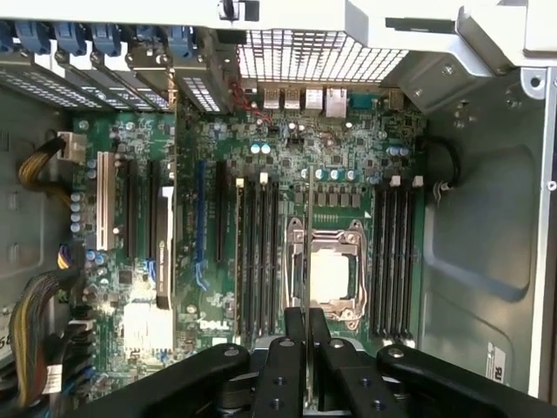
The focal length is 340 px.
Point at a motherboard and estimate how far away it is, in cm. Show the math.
Pixel: (196, 209)
Endpoints: (86, 255), (423, 212)
Span in the image = √((423 − 86)² + (255 − 212)²) = 340 px
Real span ≈ 30.7 cm
Distance from the camera = focal length × real span ÷ span in the image = 340 × 30.7 ÷ 340 = 30.7 cm
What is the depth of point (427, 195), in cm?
31.2
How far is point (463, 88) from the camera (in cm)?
19.8
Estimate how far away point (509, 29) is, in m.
0.17
